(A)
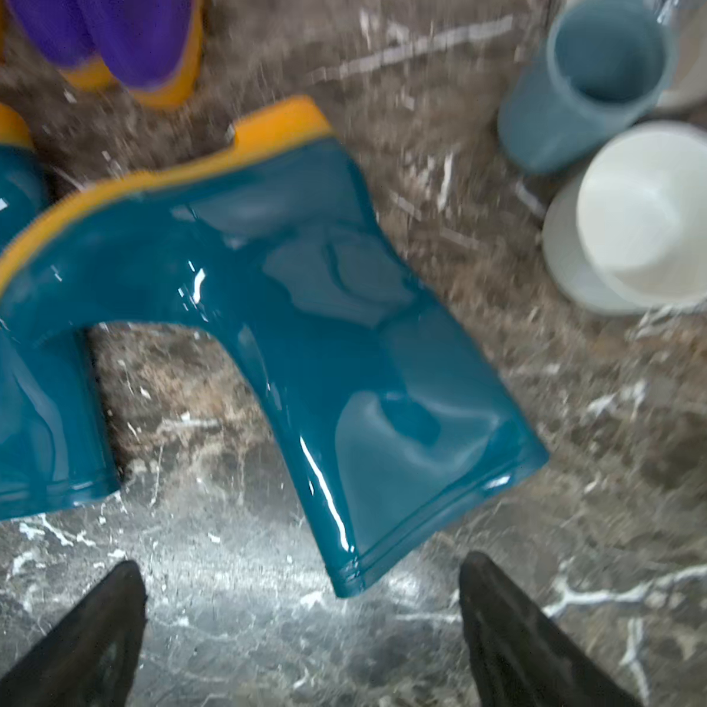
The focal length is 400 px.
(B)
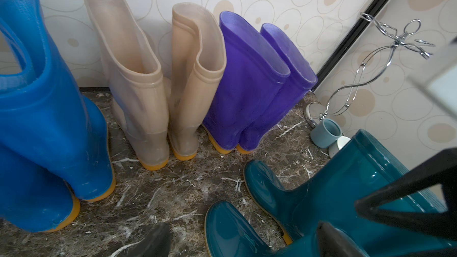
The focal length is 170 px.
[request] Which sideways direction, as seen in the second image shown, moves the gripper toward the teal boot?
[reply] right
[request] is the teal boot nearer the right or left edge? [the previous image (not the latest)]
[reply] left
